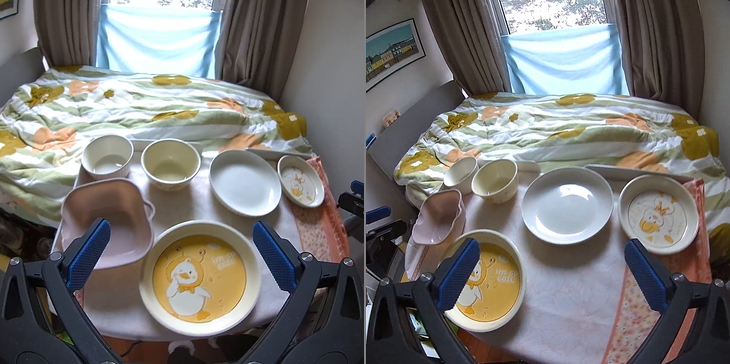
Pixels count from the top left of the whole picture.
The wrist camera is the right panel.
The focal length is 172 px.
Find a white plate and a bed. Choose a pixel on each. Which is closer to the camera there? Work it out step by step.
White plate: at (567, 205), depth ≈ 36.0 cm
Bed: at (578, 131), depth ≈ 69.9 cm
Depths: 36.0 < 69.9
Closer to the camera: white plate
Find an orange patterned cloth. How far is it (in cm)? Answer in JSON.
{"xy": [643, 322], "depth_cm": 18.5}
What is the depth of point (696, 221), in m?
0.234
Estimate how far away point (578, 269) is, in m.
0.275
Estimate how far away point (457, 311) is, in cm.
22.5
